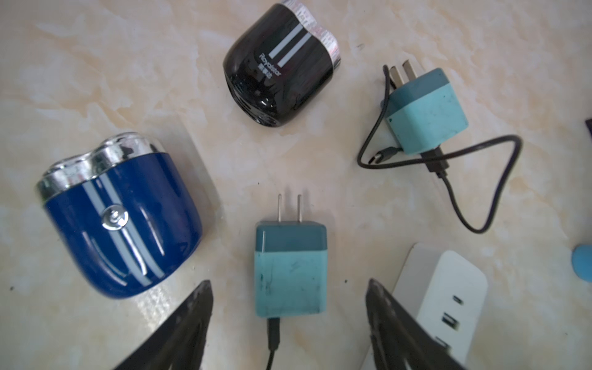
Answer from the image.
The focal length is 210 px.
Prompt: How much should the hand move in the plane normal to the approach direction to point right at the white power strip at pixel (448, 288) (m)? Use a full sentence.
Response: To line the gripper up with the white power strip at pixel (448, 288) in its own frame, it should move 0.099m right and 0.027m down.

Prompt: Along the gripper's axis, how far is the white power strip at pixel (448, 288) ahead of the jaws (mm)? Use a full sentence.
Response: Depth-wise, along the approach, the white power strip at pixel (448, 288) lies in front of the fingers by 25mm.

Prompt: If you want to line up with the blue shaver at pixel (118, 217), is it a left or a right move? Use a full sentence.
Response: The blue shaver at pixel (118, 217) is positioned to the gripper's left.

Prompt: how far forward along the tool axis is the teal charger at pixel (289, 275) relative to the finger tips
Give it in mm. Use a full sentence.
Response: Along where the gripper points, the separation between its tips and the teal charger at pixel (289, 275) is 15mm.

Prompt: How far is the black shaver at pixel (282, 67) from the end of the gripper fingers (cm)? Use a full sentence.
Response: From the fingertips, the distance to the black shaver at pixel (282, 67) comes to 11.2cm.

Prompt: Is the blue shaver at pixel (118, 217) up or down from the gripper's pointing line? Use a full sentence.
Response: In gripper coordinates, pointing straight at the blue shaver at pixel (118, 217) requires the gripper to move up.

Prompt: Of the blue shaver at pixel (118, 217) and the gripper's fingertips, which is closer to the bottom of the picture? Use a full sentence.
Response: The gripper's fingertips are closer to the bottom edge than the blue shaver at pixel (118, 217).

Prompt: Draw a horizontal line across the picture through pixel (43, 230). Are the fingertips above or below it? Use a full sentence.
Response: In the picture, the fingertips are below pixel (43, 230).

